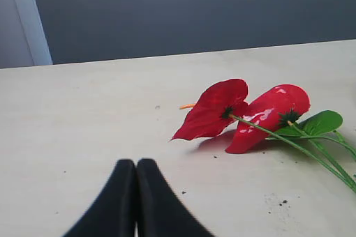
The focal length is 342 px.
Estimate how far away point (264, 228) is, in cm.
32.6
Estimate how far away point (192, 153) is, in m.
0.431
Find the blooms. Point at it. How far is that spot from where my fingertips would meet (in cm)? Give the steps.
Where the fingertips would meet: pixel (136, 185), depth ≈ 12.0 cm
Blooms: pixel (237, 113), depth ≈ 42.4 cm
Forward = object depth - fingertip depth = 42.4 - 12.0 = 30.4 cm
Right of the fingertips ≈ 12.9 cm
Down from the fingertips ≈ -0.8 cm
Total distance = √(forward² + right² + down²) = √(30.4² + 12.9² + (-0.8)²) = 33.0 cm
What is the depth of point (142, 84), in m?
0.617
